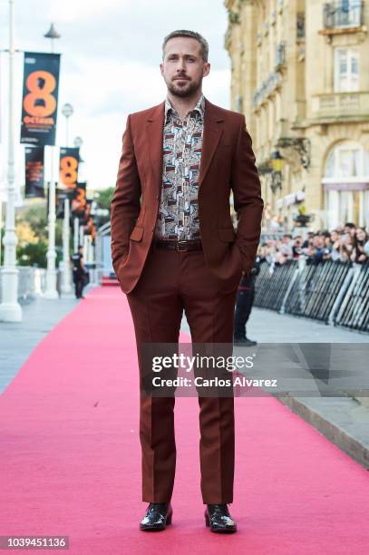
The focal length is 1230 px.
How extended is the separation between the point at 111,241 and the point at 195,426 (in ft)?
12.7

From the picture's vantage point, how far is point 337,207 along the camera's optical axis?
164ft

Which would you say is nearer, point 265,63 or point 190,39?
point 190,39

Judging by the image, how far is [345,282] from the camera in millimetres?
22938

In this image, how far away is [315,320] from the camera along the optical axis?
992 inches

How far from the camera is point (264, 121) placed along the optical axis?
6806cm

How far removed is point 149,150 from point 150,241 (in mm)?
422

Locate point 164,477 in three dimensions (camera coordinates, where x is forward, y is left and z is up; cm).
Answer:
(550, 9, -89)

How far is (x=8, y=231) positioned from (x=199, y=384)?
22.2 meters

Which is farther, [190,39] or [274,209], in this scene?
[274,209]

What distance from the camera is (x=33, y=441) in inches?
327

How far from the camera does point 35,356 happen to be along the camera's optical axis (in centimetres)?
1598

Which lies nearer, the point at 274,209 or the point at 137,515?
the point at 137,515

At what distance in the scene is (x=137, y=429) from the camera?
9.03m

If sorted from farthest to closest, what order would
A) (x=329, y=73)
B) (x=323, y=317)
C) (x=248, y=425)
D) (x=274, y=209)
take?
1. (x=274, y=209)
2. (x=329, y=73)
3. (x=323, y=317)
4. (x=248, y=425)

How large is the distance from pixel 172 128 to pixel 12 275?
21.7m

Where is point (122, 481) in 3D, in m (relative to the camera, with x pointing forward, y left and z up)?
(6.78, 0.34, -1.12)

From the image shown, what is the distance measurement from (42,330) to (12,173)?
5946 millimetres

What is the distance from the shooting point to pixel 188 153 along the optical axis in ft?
18.0

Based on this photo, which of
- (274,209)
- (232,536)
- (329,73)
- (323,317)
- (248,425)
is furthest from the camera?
(274,209)

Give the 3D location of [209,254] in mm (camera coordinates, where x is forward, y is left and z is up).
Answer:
(5367, -110, 101)

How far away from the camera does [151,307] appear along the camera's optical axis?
5.47m

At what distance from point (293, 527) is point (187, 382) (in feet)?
2.83
